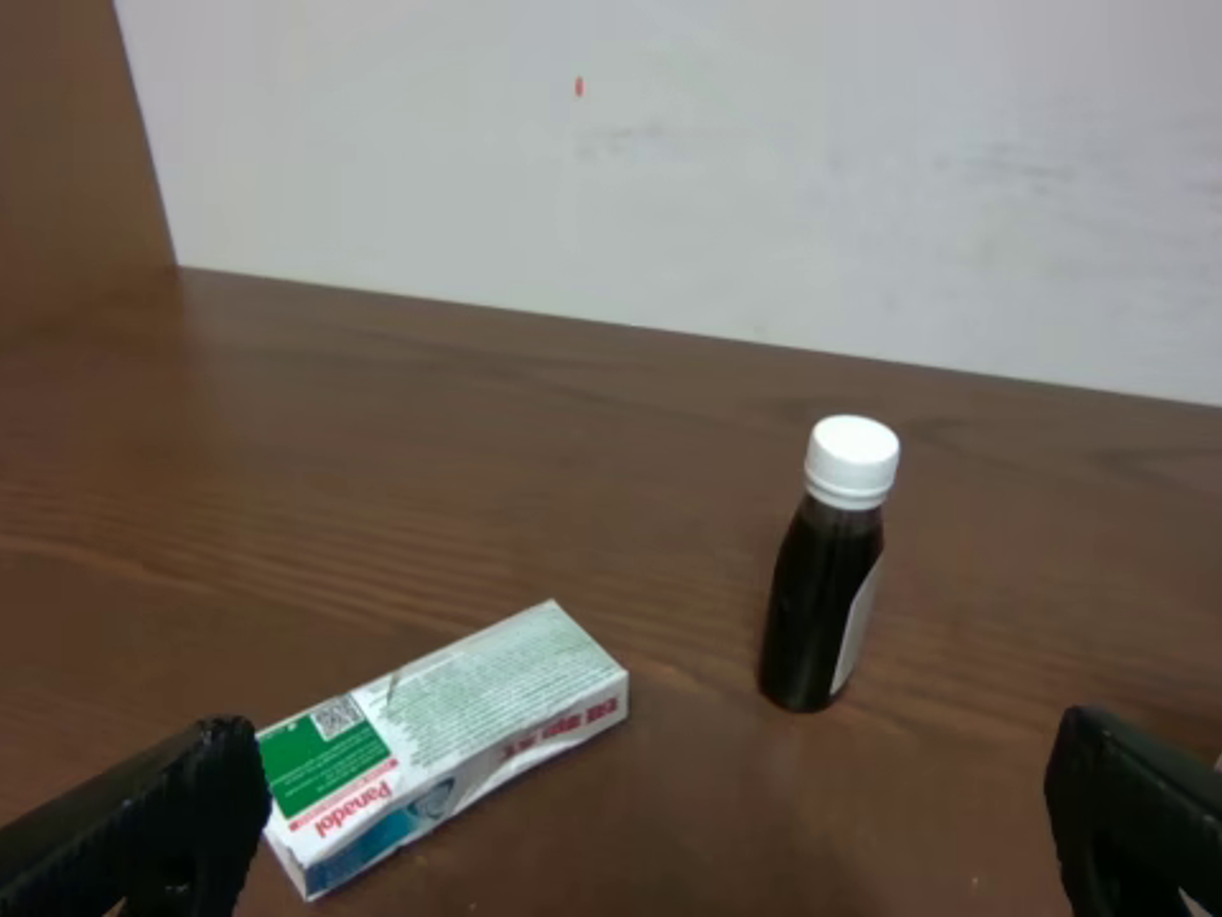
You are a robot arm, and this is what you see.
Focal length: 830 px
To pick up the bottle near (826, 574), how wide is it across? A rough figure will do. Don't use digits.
Three centimetres
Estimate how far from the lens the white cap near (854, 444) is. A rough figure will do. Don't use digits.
Twenty-seven centimetres
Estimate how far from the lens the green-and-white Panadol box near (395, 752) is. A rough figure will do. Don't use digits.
Twenty-six centimetres
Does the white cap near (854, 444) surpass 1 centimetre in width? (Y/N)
Y
